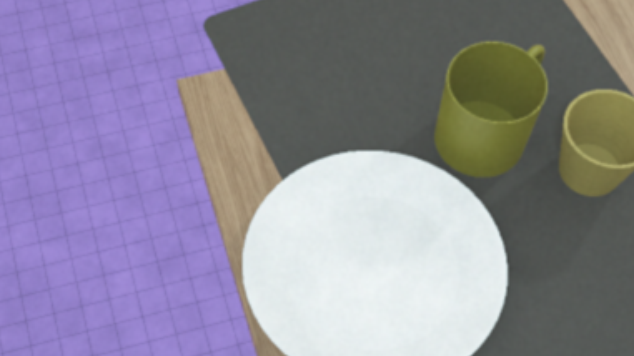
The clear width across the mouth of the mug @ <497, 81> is 9.3 cm.
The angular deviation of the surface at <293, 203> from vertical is 68 deg.
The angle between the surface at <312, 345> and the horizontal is 22 deg.
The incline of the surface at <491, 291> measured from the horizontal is 23 deg.
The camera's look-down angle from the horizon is 59 deg.
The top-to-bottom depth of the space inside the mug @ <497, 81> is 9.5 cm.
